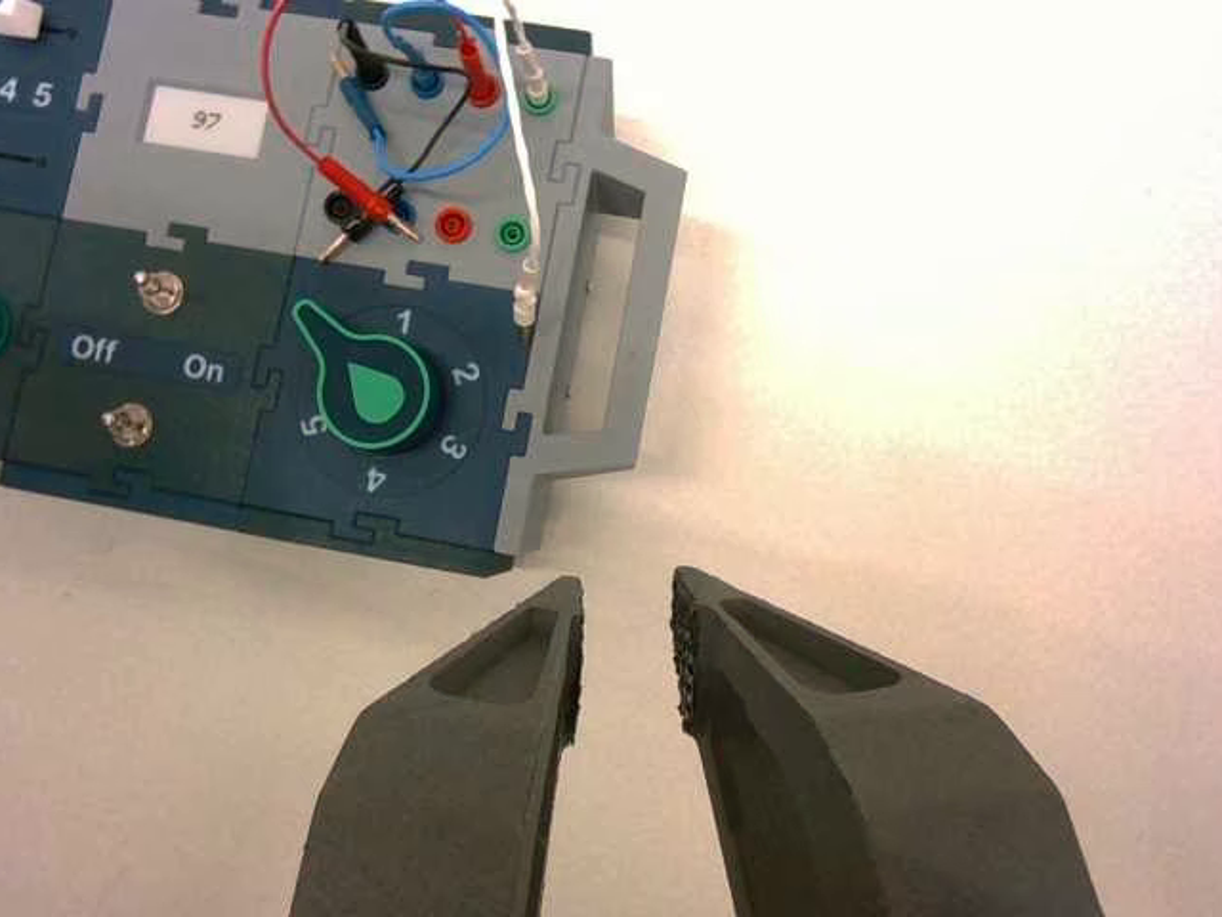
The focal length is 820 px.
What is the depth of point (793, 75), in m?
0.408
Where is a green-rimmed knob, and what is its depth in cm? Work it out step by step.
Pixel: (375, 377)
Opposite edges: (315, 385), (420, 356)
Apparent span = sqrt((420 - 315)^2 + (385 - 356)^2) = 109 px
True span ≈ 4.1 cm
Depth = focal length * true span / apparent span = 820 * 4.1 / 109 = 30.8 cm
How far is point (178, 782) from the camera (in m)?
0.379
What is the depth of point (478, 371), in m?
0.317
